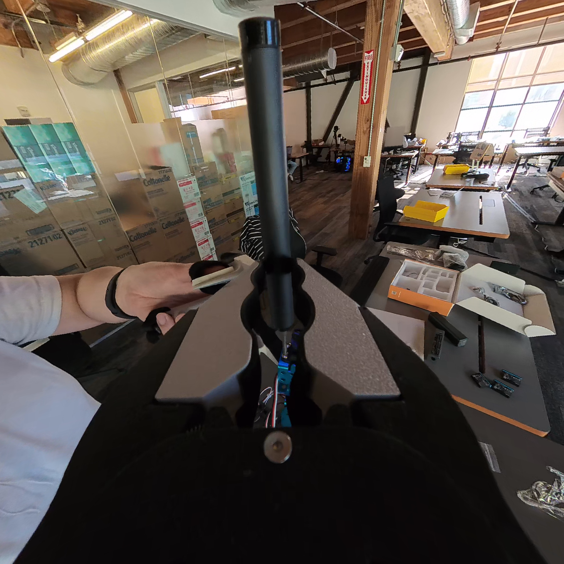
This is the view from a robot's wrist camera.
Can you tell how far the point at (214, 112) is from the camera (feet)? Tell me briefly. Somewhere near 9.1 feet.
Say the depth of the point at (104, 299). [feet] Tell me briefly. The point at (104, 299) sits about 1.0 feet away.
Please report the distance between the lens and the point at (377, 43). [feet] Tell me briefly. Roughly 8.1 feet from the viewpoint.
Please give distance of the point at (214, 112) from the point at (104, 299). [feet] Tell me briefly. 10.6 feet
Between the point at (377, 43) and the point at (164, 210), how far is it (feet)? Tell me briefly. Best guess: 9.3 feet.
